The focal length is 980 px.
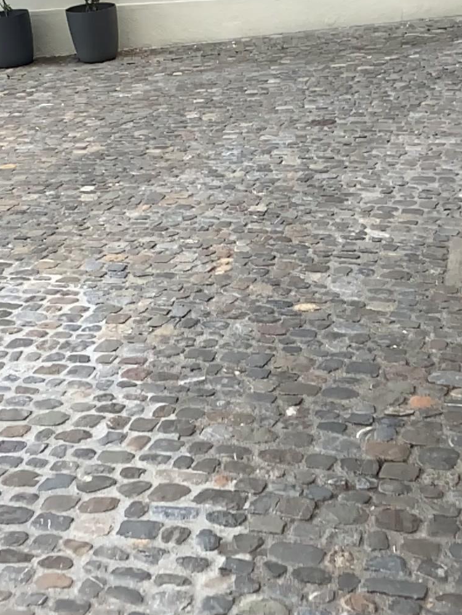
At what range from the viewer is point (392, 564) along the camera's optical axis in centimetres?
237

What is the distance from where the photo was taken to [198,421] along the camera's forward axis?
124 inches

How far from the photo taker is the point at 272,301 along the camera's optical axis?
4022 mm

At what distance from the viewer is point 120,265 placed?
15.1 feet

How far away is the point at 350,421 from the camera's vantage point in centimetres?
306

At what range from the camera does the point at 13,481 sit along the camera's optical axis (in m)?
2.94

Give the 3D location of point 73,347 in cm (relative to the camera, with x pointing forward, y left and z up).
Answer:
(378, 60, -15)

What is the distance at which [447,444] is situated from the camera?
9.45 feet

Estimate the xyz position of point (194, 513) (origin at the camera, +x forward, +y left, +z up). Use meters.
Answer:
(2.66, 0.10, -0.55)

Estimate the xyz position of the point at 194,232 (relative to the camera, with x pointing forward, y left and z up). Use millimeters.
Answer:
(4922, 187, 377)

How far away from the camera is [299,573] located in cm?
238

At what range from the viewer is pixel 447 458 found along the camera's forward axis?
281 cm
